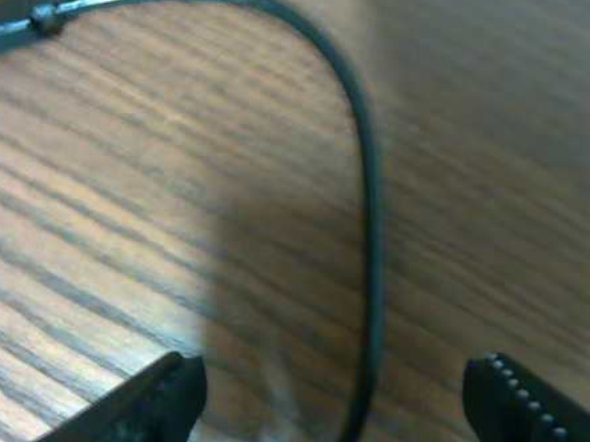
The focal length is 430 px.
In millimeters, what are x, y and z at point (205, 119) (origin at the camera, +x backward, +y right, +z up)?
(-121, -24, 28)

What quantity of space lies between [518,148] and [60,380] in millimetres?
137

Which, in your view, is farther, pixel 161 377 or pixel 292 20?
pixel 292 20

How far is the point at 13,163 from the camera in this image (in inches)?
4.90

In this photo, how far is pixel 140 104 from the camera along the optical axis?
0.404 feet

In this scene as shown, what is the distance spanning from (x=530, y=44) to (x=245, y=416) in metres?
0.128

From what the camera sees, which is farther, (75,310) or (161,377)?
(75,310)

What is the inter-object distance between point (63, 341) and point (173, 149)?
0.058 m

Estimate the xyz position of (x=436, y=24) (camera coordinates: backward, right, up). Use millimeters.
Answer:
(-119, 40, 55)

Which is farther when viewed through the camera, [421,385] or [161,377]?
[421,385]

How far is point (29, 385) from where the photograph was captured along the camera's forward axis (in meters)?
0.119

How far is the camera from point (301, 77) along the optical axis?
0.120 metres

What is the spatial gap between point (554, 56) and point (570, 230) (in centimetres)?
4.9

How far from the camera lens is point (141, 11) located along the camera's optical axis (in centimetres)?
12.6

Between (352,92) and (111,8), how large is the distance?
7.2 cm

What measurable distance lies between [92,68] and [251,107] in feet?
0.149

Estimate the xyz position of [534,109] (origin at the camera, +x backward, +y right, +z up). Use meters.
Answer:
(-0.114, 0.067, 0.031)

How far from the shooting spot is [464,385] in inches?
4.19

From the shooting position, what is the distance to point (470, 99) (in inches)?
4.56

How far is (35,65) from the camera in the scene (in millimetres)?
127

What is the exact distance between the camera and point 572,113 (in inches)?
4.45
